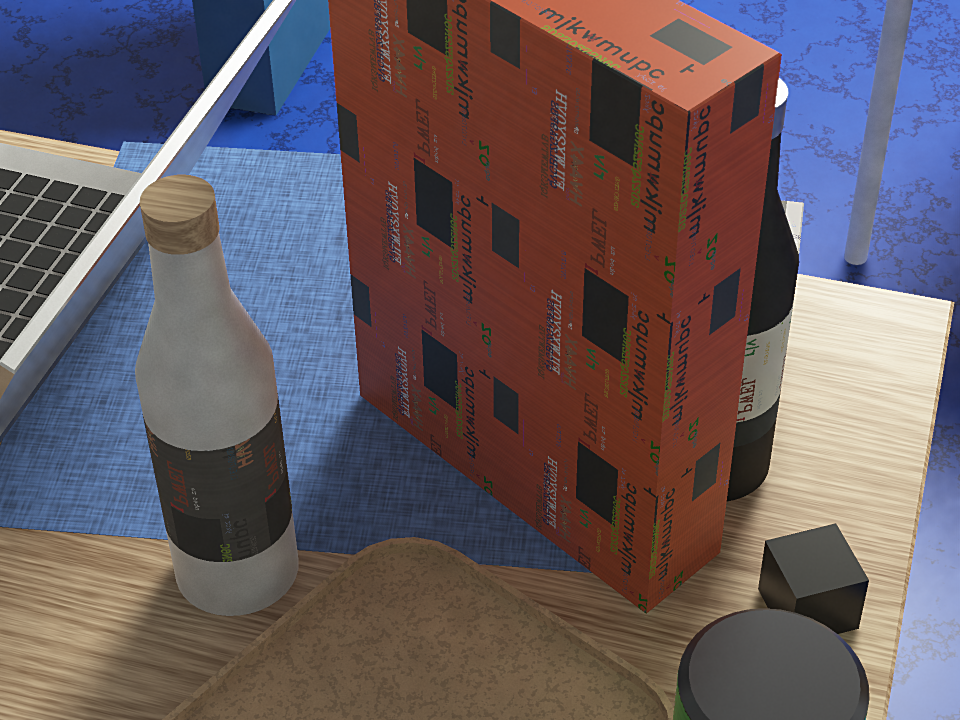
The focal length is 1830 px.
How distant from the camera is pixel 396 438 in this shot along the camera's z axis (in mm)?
955

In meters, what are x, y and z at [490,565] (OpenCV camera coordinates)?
(0.005, 0.100, 0.893)

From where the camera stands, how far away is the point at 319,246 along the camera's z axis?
3.496 ft

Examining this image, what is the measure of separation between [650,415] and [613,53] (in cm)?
16.7

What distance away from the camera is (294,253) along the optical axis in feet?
3.482

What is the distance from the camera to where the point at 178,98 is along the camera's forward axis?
2.473m

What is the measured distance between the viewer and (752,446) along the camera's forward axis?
0.898m

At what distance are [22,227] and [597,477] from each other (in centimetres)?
40.9

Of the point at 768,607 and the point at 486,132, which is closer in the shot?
the point at 486,132

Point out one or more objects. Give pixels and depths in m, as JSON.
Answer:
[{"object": "bottle", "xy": [211, 414], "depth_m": 0.778}]

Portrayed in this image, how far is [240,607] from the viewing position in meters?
0.869

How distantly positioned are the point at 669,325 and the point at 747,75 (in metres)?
0.111

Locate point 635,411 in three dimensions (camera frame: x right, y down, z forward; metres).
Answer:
(0.067, 0.022, 0.789)

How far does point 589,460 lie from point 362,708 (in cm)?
15.2

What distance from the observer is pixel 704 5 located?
8.594 feet

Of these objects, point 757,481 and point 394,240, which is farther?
point 757,481

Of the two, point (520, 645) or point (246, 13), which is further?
point (246, 13)

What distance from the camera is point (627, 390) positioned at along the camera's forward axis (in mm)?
785
